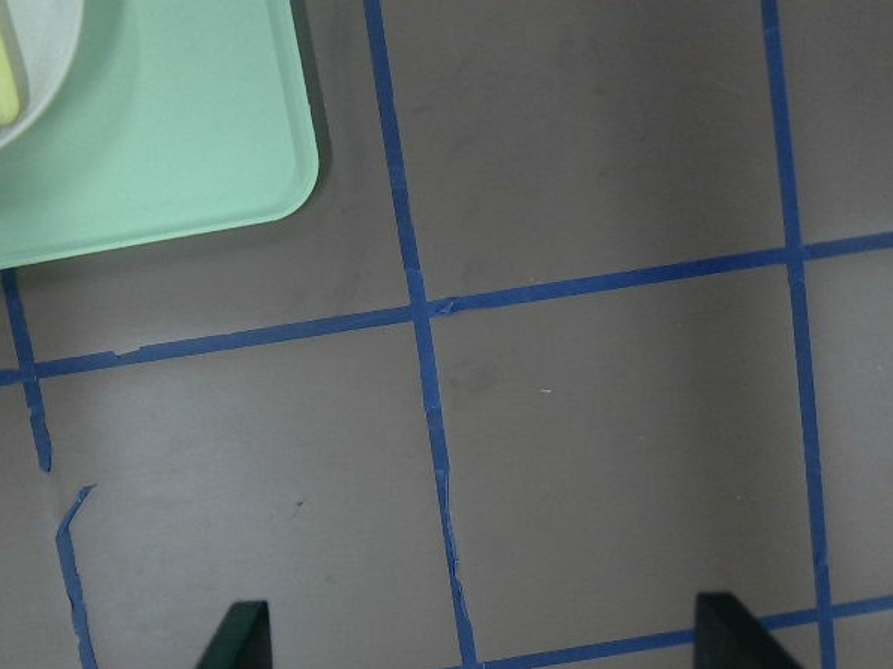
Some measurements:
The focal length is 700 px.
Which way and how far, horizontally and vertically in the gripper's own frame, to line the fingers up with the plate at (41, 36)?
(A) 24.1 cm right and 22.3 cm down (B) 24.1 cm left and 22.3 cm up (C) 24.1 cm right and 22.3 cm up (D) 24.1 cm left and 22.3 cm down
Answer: (B) 24.1 cm left and 22.3 cm up
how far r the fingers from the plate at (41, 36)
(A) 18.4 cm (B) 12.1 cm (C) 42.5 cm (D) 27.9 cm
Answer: (C) 42.5 cm
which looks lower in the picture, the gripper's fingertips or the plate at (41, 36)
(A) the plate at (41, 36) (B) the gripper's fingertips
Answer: (B) the gripper's fingertips
